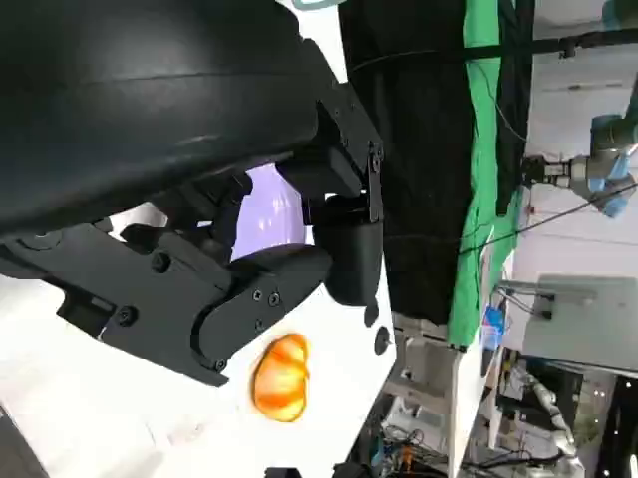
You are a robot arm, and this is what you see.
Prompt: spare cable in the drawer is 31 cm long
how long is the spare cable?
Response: The spare cable is 31 cm long.

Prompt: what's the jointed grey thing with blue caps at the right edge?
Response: a robot arm

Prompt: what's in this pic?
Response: A wrist-camera view of a black gripper over a white table with an orange lobed object and a purple item on it, with a robot arm and lab clutter in the background.

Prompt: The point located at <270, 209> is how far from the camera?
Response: 44.1 cm

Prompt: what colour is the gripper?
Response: The gripper is black.

